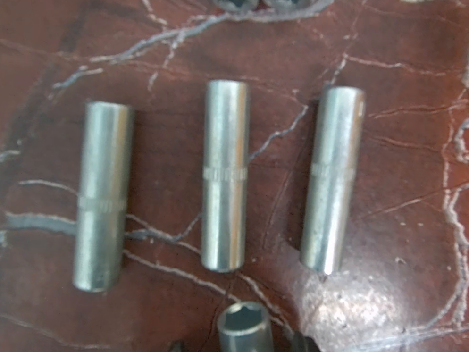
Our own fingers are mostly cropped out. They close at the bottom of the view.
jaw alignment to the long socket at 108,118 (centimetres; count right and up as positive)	[-3.2, 6.4]
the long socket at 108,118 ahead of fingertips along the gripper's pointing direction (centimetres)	1.2
